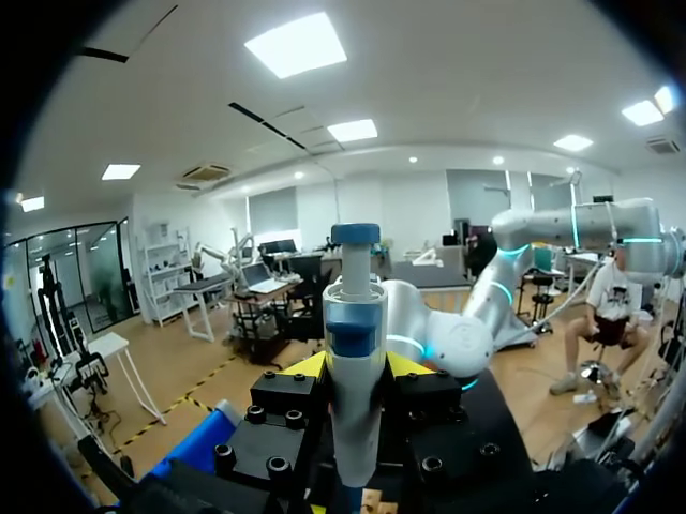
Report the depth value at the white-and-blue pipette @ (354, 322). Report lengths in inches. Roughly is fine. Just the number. 3
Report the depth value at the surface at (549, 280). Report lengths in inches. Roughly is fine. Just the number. 73
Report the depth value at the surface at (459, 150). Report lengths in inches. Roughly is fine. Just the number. 129
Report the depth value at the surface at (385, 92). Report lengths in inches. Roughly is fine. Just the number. 70
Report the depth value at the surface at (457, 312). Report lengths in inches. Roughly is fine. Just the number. 69
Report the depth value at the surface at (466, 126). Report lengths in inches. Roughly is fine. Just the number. 97
